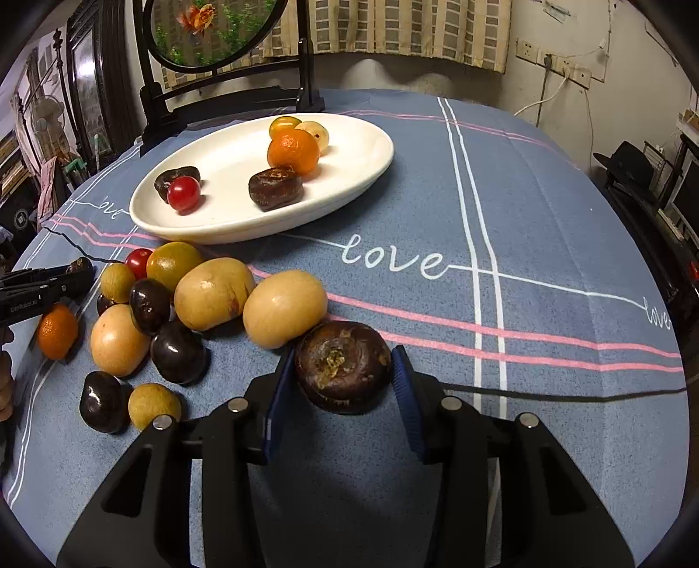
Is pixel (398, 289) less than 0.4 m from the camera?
Yes.
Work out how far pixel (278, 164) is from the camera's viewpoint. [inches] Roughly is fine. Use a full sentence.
The range from the camera to pixel (278, 164) is 8 in.
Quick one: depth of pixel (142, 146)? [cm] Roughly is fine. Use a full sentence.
The camera sees pixel (142, 146) at a depth of 36 cm.
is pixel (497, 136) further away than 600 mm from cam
No.
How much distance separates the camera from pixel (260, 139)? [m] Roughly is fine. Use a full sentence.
From the viewpoint of this photo, pixel (260, 139) is 0.29 m away.
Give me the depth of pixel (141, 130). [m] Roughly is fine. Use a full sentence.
Along the camera's viewing axis, pixel (141, 130) is 1.04 m out.
